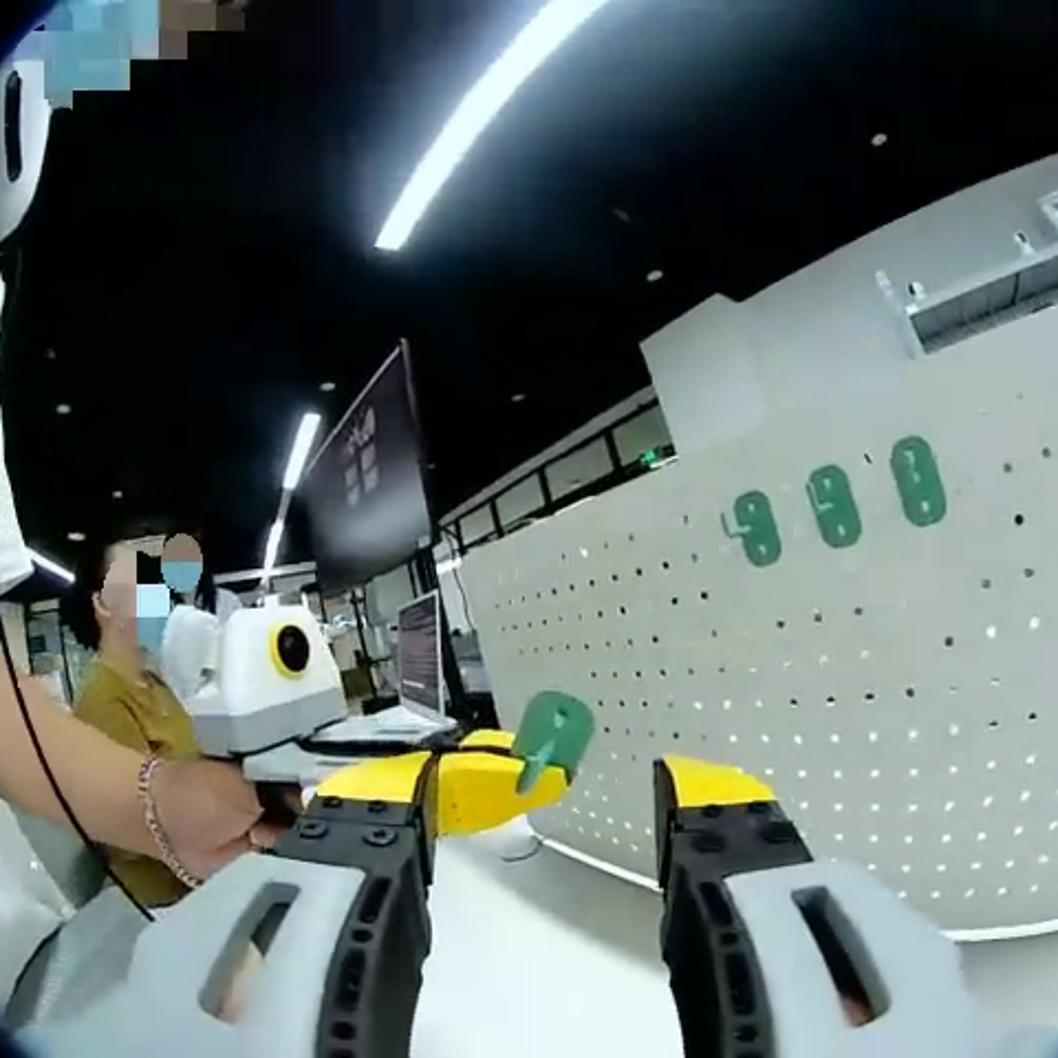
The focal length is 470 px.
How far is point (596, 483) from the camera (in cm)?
432.3
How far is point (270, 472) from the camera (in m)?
3.590
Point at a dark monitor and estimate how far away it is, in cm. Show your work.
Location: (419, 649)
Edge pixels: (417, 598), (420, 704)
Span in the image = √((420 − 417)² + (704 − 598)²) = 106 px
Real span ≈ 22.5 cm
Depth = focal length × real span / span in the image = 470 × 22.5 / 106 = 99.8 cm
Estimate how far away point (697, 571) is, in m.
0.296
